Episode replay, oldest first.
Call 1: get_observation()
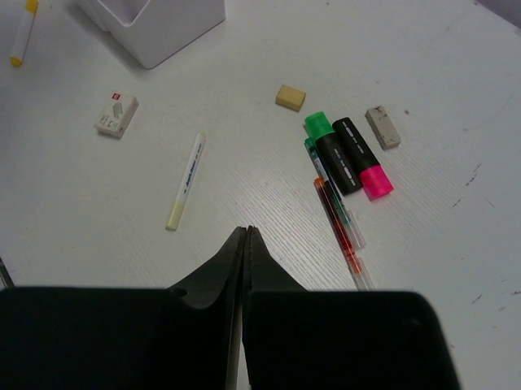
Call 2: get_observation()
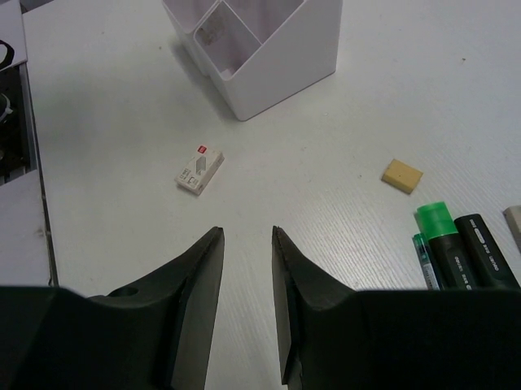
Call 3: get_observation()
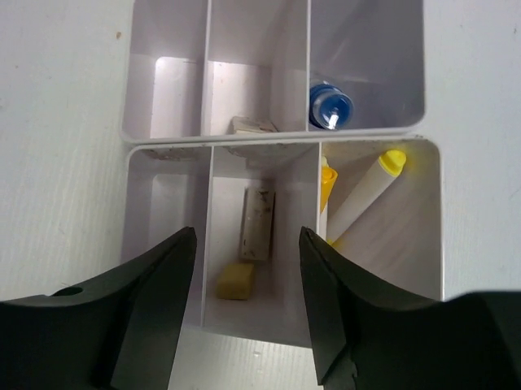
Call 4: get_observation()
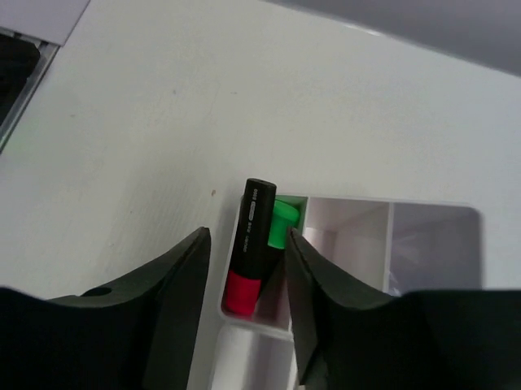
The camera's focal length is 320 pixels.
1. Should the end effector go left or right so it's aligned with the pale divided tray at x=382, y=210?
right
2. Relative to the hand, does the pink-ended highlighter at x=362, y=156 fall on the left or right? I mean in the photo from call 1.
right
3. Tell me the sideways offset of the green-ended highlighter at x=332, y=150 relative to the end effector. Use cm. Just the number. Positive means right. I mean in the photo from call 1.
8.7
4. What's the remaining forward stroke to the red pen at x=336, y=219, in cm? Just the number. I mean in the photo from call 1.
12.1
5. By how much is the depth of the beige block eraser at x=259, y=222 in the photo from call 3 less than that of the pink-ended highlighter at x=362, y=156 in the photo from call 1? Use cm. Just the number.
11.4
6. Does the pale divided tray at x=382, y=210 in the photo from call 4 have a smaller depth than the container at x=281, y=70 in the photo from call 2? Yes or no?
Yes.
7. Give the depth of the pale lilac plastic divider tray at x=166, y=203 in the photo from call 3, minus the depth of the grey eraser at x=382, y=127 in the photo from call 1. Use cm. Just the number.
-13.5
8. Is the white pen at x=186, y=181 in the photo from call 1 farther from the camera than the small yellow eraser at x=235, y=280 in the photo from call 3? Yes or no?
Yes.
